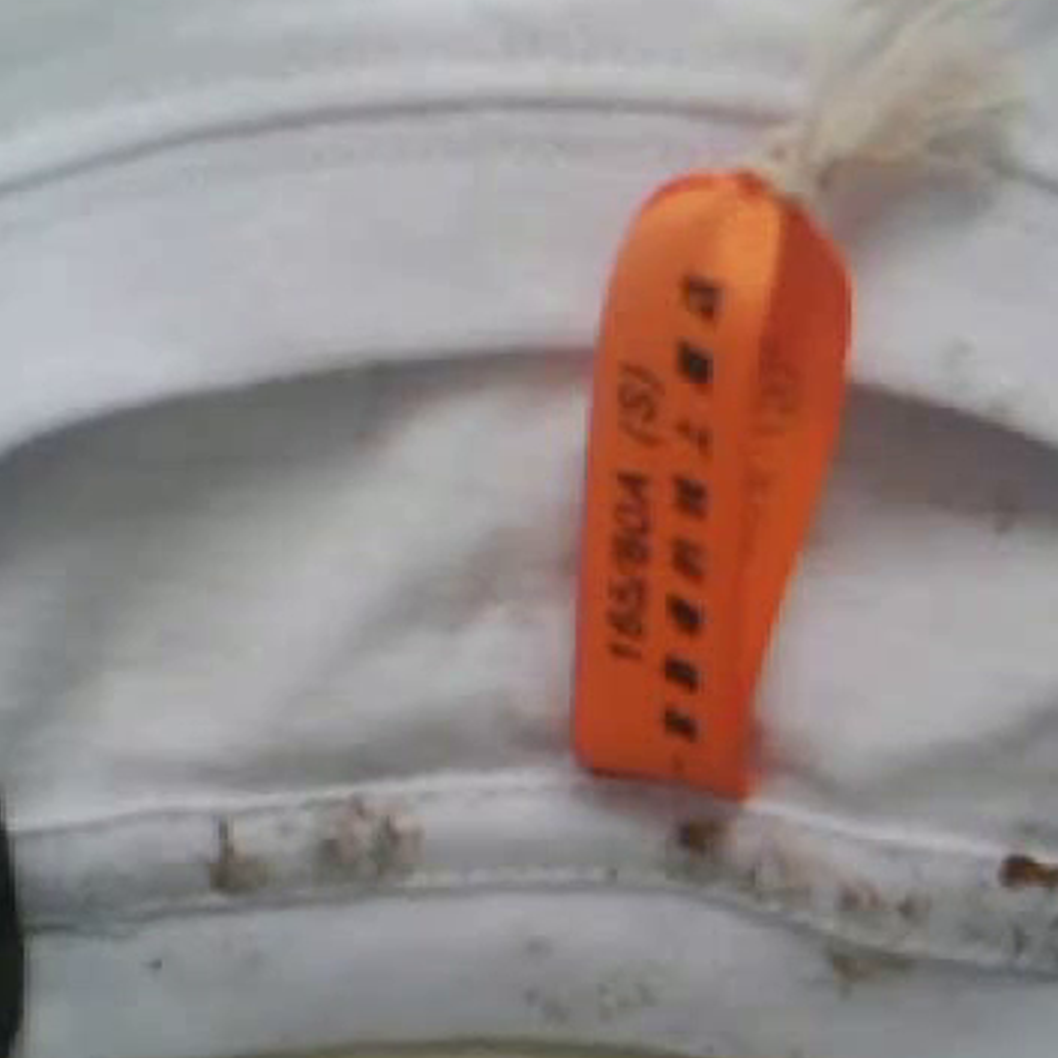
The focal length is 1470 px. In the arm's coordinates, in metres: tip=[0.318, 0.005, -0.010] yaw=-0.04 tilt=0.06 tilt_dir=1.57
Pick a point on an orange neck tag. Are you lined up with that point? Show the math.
Orange neck tag: at (711, 490)
Going straight down, the gripper lands at: (608, 870)
Offset right in the picture ≈ 0.008 m
Offset up in the picture ≈ 0.036 m
Picture right, in the arm's axes = (cos(yaw), sin(yaw)) = (cos(-0.04), sin(-0.04)) = (0.999, -0.040)
Picture up, in the arm's axes = (-sin(yaw), cos(yaw)) = (0.040, 0.999)
Move = offset right × picture right + offset up × picture up = 0.008 × (0.999, -0.040) + 0.036 × (0.040, 0.999) = (0.009, 0.036) m
Goal = tip + move = (0.318, 0.005) + (0.009, 0.036) = (0.327, 0.041) m
Length of the move = √(0.009² + 0.036²) = 0.037 m
Lined up (within 0.02 m)? 0.037 ≥ 0.02, so no
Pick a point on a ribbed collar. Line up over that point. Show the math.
Ribbed collar: at (531, 906)
Going straight down, the gripper lands at: (608, 870)
Offset right in the picture ≈ -0.006 m
Offset up in the picture ≈ -0.004 m
Picture right, in the arm's axes = (cos(yaw), sin(yaw)) = (cos(-0.04), sin(-0.04)) = (0.999, -0.040)
Picture up, in the arm's axes = (-sin(yaw), cos(yaw)) = (0.040, 0.999)
Move = offset right × picture right + offset up × picture up = -0.006 × (0.999, -0.040) + (-0.004) × (0.040, 0.999) = (-0.006, -0.004) m
Goal = tip + move = (0.318, 0.005) + (-0.006, -0.004) = (0.312, 0.001) m
Length of the move = √((-0.006)² + (-0.004)²) = 0.007 m
Lined up before the move (within 0.02 m)? 0.007 < 0.02, so yes
